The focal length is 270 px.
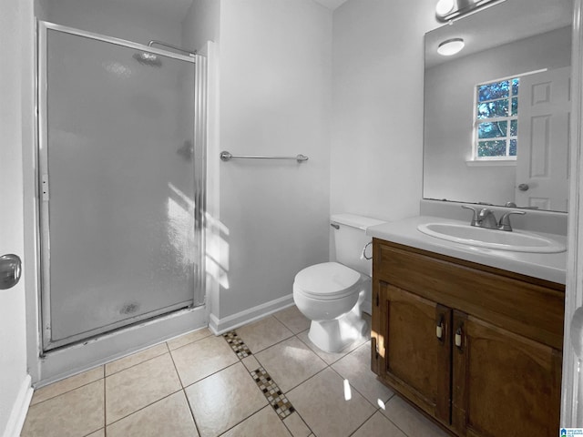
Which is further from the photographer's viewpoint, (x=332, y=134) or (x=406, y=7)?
(x=332, y=134)

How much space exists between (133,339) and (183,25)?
2630 mm

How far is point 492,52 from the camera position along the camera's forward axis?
1379 millimetres

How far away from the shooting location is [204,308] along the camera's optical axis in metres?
1.94

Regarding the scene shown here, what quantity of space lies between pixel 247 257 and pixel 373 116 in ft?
4.45

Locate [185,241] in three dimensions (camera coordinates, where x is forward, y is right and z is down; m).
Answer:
(1.85, -0.72, 0.16)

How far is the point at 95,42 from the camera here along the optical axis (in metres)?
1.44

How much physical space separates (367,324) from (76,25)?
3.17 metres

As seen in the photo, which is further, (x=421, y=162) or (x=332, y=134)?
(x=332, y=134)

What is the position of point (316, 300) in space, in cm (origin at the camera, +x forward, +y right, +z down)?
(155, 14, 47)

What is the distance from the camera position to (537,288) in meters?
0.84

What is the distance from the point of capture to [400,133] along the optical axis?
5.93 feet

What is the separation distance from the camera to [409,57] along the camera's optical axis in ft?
5.67

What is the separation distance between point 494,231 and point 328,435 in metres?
1.19

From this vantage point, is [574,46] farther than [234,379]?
No

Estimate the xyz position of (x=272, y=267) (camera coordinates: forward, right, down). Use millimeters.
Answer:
(2119, -144, 377)

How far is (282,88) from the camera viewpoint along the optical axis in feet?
6.66

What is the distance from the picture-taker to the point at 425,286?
3.75 feet

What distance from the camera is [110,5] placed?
7.36 ft

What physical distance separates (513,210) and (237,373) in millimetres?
1644

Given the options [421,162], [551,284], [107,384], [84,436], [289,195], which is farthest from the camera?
[289,195]

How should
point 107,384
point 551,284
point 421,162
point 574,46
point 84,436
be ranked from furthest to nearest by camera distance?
point 421,162 > point 107,384 > point 84,436 > point 551,284 > point 574,46

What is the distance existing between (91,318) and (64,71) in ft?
4.34
